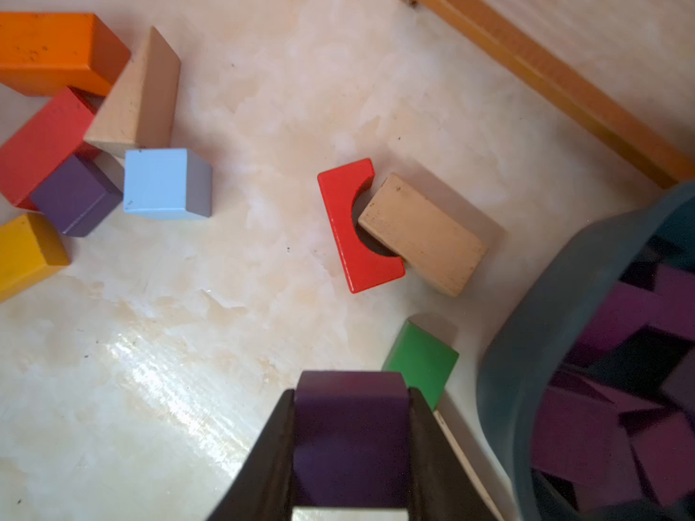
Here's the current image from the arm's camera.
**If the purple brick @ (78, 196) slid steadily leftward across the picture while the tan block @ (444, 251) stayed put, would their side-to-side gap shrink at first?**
No

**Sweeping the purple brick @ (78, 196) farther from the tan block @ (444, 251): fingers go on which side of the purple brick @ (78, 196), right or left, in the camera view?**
Right

